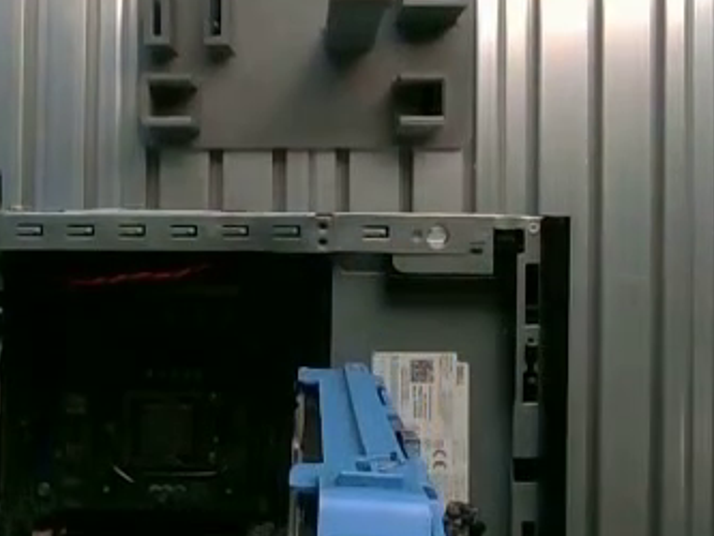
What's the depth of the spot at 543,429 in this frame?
37.3 centimeters
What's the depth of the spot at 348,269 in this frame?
37.6 centimeters
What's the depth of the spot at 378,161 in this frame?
53.0 centimeters
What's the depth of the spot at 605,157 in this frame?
54.0 centimeters
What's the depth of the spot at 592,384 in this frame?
54.5 centimeters
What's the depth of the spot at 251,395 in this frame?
51.5 centimeters
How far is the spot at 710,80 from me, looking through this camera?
54.2 centimeters
